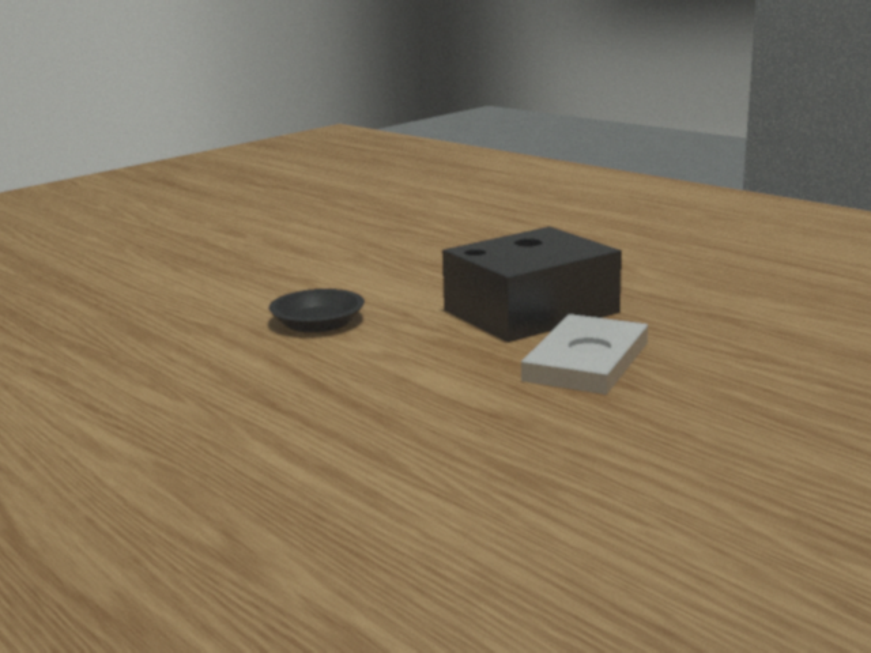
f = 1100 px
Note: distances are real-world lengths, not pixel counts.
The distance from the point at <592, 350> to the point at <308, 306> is 194 mm.
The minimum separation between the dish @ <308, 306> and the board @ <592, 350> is 121 mm.
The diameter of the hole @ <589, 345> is 23 mm.
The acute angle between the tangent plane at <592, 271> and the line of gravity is 0°.
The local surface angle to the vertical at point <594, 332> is 88°.
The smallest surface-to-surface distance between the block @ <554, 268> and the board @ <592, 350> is 7 mm.
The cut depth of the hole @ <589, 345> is 4 mm.
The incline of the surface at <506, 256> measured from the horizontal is 0°.
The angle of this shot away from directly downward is 69°.
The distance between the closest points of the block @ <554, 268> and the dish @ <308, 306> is 50 mm.
